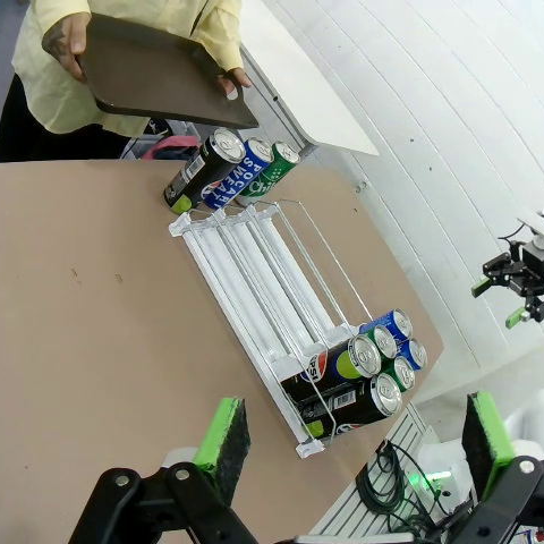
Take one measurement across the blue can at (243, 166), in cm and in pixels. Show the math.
Actual size ≈ 13.3 cm
Opposite edges: (208, 205), (266, 142)
Size in pixels = √((266 − 208)² + (205 − 142)²) = 86 px
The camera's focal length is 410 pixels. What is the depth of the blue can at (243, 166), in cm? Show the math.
Depth = focal length × actual size ÷ size in pixels = 410 × 13.3 ÷ 86 = 63.4 cm
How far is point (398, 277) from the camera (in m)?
1.08
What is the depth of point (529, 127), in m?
1.57
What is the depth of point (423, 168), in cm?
190.5
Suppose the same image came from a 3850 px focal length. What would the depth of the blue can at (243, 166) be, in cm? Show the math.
Depth = focal length × actual size ÷ size in pixels = 3850 × 13.3 ÷ 86 = 595.4 cm
